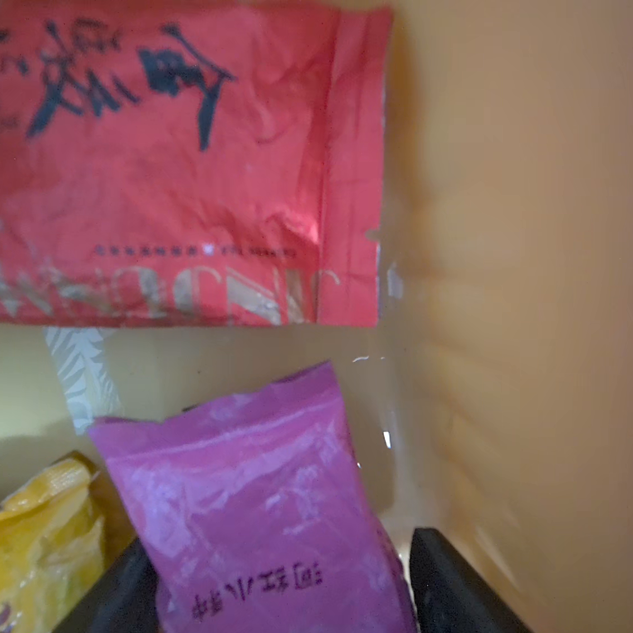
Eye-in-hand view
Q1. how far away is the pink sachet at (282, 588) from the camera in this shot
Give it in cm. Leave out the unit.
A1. 7.4

